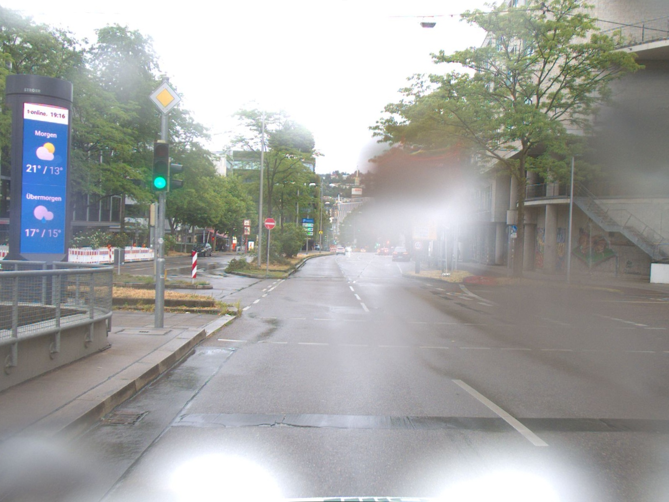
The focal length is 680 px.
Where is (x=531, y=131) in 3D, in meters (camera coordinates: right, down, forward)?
(8.28, -4.77, 28.31)

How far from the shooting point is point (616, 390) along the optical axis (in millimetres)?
7988

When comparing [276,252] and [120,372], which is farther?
[276,252]

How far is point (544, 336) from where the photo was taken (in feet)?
43.3

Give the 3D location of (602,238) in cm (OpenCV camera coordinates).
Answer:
(1692, -75, 4244)

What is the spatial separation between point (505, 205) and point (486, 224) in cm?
779

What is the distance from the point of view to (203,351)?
33.6ft

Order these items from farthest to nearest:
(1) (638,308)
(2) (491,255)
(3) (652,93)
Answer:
(2) (491,255)
(3) (652,93)
(1) (638,308)

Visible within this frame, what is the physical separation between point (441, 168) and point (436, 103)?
34.4 ft

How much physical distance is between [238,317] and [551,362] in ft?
25.4

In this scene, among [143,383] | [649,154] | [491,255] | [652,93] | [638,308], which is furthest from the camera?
[491,255]

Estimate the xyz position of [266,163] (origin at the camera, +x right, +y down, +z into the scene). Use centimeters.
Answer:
(-485, -597, 4832)

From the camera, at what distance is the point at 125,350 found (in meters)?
9.08

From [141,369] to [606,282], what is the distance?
1243 inches

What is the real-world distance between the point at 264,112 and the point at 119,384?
124ft

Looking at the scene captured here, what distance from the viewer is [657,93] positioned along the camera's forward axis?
134ft

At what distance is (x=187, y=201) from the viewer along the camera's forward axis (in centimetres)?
7747

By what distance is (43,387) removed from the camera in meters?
6.79

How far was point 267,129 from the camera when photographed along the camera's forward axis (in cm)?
4638

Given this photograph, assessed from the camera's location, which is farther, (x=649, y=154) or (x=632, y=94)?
(x=649, y=154)

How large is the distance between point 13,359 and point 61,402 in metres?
0.69

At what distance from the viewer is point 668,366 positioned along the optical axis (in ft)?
31.9

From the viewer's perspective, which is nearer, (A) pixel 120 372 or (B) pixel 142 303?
(A) pixel 120 372
